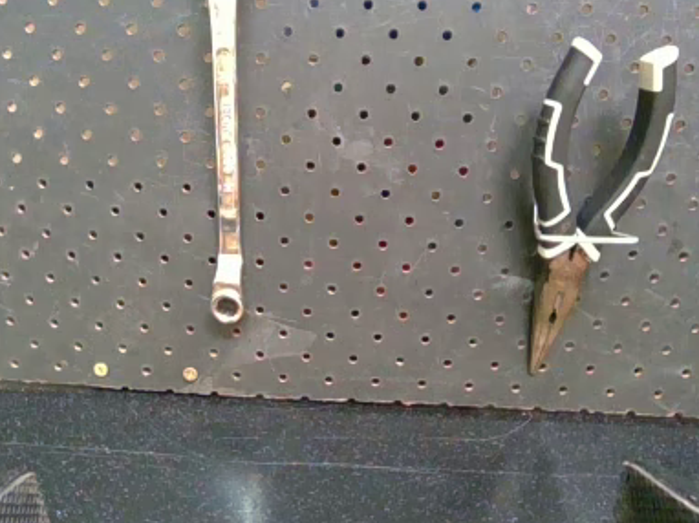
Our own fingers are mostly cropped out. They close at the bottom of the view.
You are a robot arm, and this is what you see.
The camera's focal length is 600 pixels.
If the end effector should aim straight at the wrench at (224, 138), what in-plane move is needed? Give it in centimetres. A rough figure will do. left: 6, up: 1
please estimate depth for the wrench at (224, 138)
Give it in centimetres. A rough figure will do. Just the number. 30
